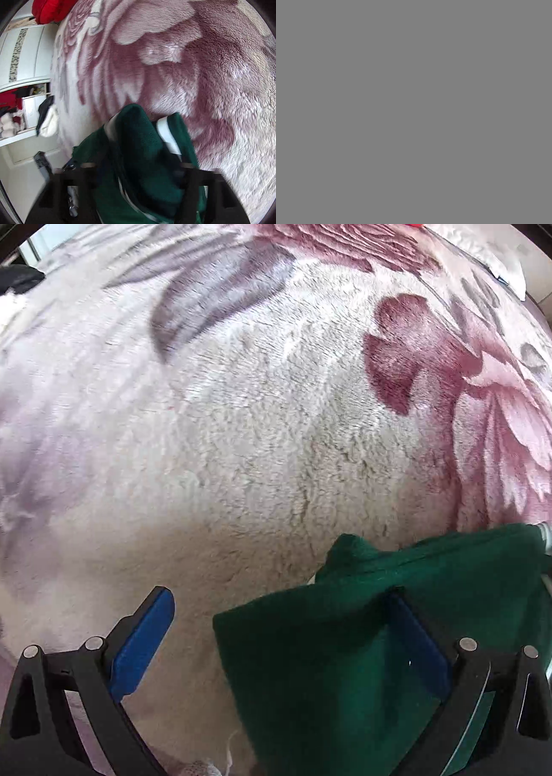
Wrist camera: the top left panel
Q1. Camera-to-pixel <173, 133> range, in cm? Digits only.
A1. 10.5

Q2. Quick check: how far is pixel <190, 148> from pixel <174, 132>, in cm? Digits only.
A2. 2.5

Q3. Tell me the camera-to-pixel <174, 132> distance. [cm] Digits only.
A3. 10.5

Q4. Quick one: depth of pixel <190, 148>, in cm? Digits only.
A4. 9.8

